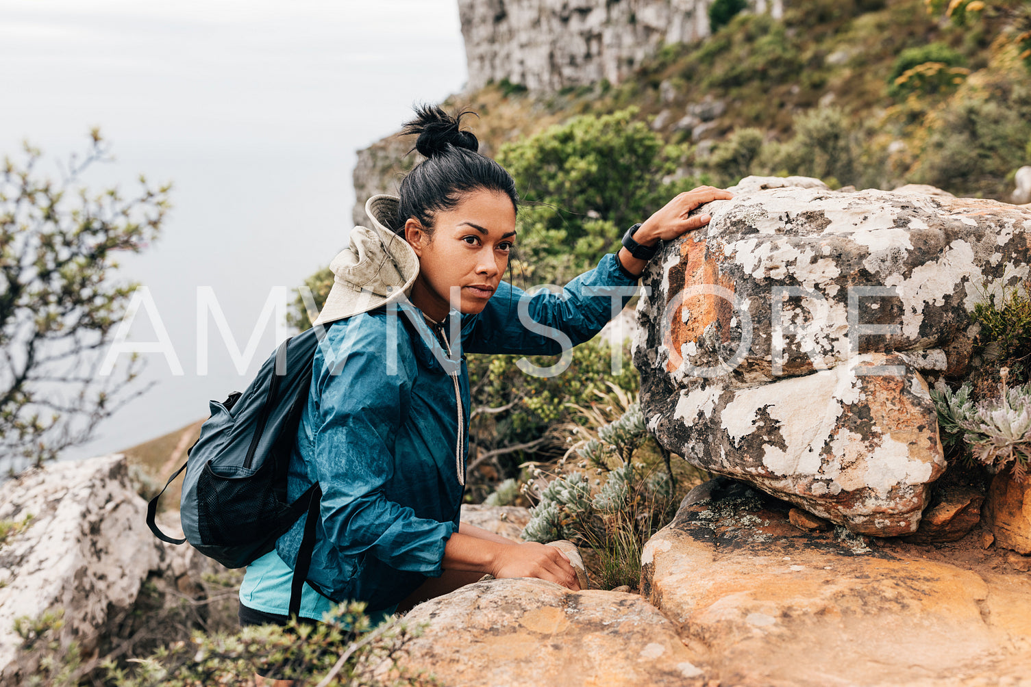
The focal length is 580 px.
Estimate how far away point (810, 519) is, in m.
2.287
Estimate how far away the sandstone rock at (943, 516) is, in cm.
212.5
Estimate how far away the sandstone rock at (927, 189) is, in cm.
296.5
